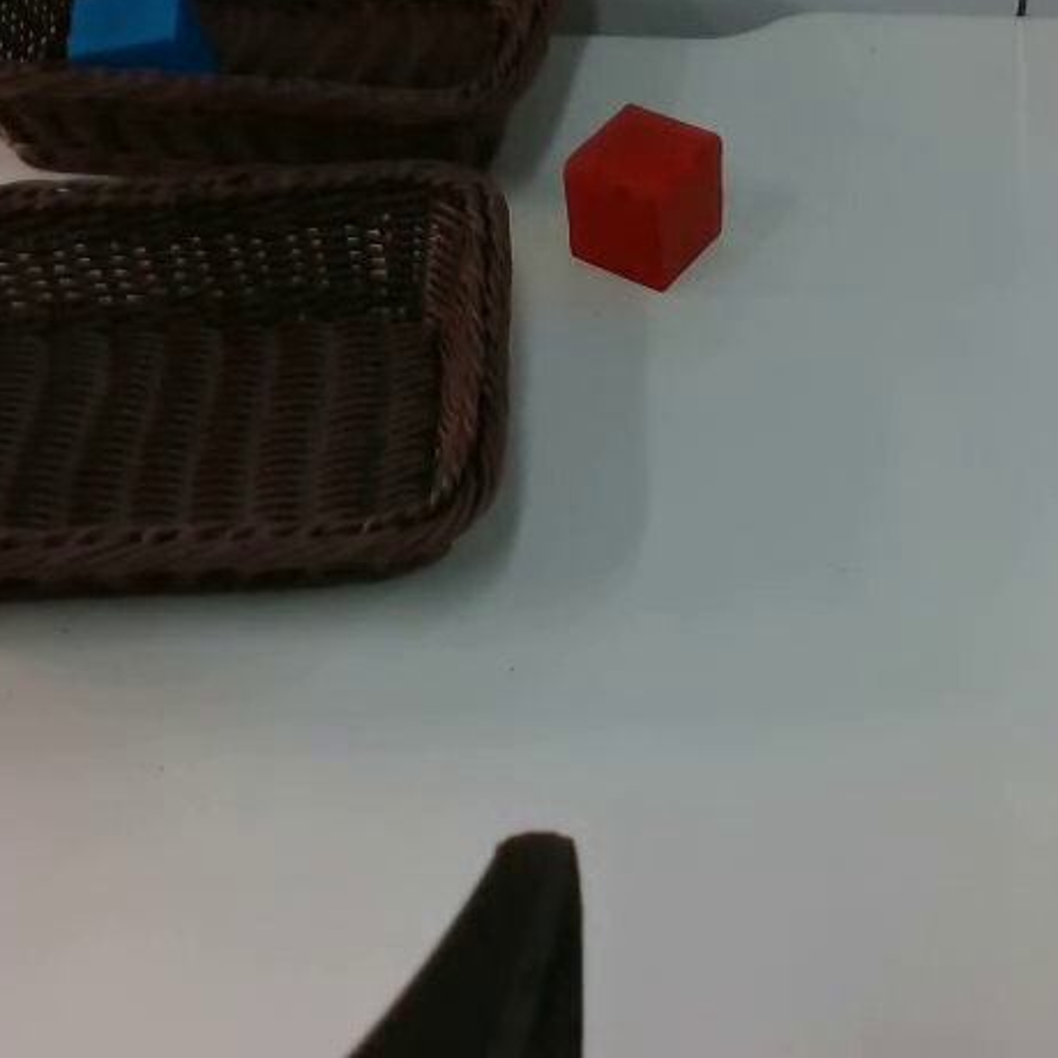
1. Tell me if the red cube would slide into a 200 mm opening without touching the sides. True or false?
true
